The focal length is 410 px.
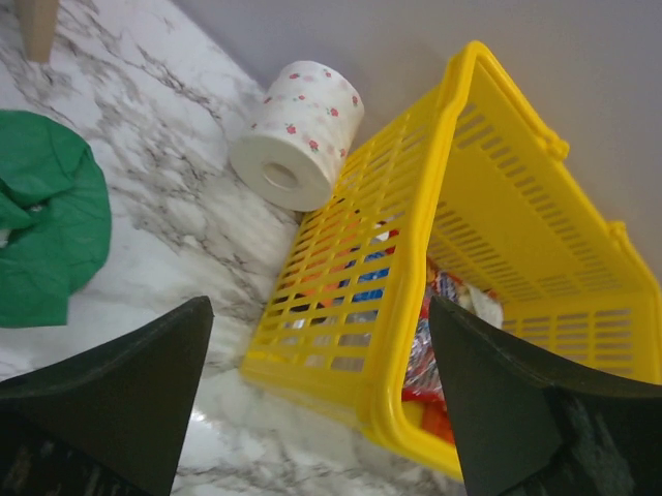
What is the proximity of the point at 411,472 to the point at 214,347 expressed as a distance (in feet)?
1.027

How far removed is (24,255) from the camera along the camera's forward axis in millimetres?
210

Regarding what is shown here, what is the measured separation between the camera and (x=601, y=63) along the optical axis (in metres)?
0.345

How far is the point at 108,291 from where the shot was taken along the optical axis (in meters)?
0.340

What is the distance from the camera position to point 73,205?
23.9cm

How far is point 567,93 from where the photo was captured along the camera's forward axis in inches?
14.78

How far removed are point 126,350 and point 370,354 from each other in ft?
0.475

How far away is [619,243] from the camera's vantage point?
0.469 m

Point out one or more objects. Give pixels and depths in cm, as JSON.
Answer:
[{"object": "yellow basket", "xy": [487, 197], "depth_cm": 46.0}]

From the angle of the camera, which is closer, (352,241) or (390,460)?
(352,241)

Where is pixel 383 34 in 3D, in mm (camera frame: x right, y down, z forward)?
(48, -209, 390)

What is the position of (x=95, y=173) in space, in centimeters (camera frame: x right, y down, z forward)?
(-14.9, -4.8, 25.2)

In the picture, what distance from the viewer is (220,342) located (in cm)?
39.4

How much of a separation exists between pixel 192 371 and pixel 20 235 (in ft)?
0.509

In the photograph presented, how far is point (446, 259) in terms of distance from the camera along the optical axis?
58.4cm

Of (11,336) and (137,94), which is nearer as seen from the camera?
(11,336)

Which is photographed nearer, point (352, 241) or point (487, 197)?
point (352, 241)

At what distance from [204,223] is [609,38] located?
0.392m
